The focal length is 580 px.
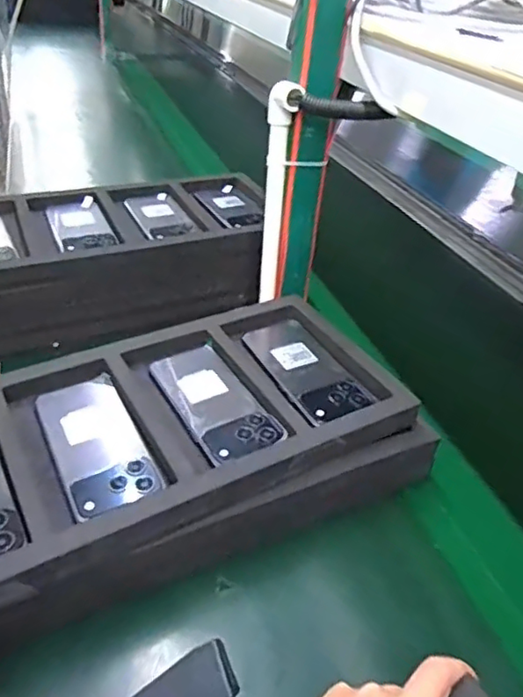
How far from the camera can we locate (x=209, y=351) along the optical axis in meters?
0.601

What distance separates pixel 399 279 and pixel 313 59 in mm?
363

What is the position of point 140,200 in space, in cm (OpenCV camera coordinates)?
(-17.1, -21.0, 80.1)

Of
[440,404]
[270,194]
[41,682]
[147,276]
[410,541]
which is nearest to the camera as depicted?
[41,682]

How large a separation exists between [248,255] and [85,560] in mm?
439

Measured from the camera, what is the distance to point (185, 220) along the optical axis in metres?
0.765

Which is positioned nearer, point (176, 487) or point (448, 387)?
point (176, 487)

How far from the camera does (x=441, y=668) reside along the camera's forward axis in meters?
0.376

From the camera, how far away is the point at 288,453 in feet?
1.635

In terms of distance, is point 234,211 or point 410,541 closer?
point 410,541

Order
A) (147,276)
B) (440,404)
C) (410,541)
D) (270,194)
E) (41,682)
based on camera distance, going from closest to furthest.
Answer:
(41,682)
(410,541)
(270,194)
(147,276)
(440,404)

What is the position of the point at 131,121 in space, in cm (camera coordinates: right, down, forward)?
(-37.5, -65.7, 161.9)

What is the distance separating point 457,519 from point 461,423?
239mm

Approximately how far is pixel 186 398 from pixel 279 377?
97 mm

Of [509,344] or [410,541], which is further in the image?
[509,344]

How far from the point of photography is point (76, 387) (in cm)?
54.1

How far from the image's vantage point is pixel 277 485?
49.9cm

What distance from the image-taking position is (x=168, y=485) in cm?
45.9

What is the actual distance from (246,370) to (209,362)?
0.125ft

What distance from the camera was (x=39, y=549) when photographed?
411mm

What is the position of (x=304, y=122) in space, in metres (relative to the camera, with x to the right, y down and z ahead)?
(0.045, -0.240, 0.597)

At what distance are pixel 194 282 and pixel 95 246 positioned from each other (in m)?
0.130

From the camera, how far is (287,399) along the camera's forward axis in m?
0.557
